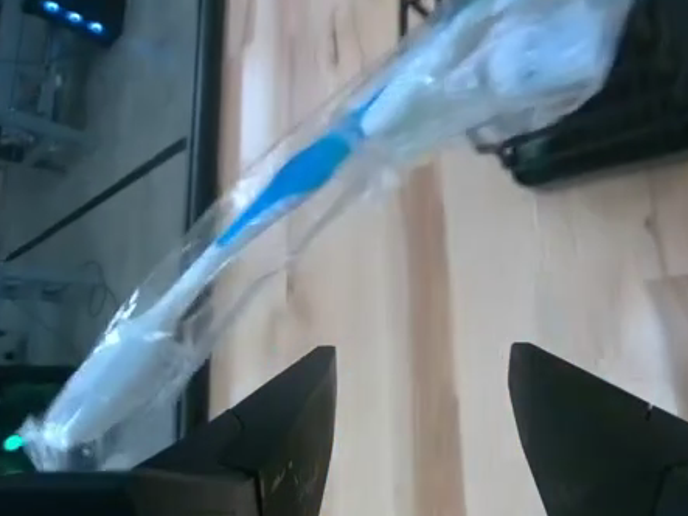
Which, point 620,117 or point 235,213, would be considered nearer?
point 235,213

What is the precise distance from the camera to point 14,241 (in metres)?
4.256

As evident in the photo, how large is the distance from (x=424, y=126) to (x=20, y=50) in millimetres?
3936

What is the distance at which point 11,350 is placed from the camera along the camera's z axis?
10.111 feet

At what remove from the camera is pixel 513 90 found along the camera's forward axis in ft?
0.410

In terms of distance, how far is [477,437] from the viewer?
23.3 cm

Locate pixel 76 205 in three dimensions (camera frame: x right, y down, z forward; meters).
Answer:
(-1.741, -0.339, 3.427)

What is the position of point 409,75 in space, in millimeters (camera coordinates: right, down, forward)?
(17, -47, 131)

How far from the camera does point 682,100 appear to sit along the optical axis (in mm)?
173

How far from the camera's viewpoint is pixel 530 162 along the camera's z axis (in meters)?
0.213

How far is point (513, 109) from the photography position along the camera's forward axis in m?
0.128

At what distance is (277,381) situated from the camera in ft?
0.280

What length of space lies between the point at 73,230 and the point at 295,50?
11.369 feet

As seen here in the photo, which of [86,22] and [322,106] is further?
[86,22]

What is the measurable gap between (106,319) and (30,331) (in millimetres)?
704

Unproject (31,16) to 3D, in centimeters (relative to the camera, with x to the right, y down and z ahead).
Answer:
(-195.8, -152.2, 333.7)

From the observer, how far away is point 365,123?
0.416 ft

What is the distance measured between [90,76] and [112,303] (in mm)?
1794

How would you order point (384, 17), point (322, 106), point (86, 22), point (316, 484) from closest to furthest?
point (316, 484), point (384, 17), point (322, 106), point (86, 22)

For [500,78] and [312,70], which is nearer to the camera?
[500,78]

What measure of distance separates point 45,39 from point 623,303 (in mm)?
4238

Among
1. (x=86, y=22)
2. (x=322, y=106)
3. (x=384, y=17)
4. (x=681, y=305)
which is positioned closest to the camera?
(x=681, y=305)

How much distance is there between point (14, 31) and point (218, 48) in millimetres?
3466
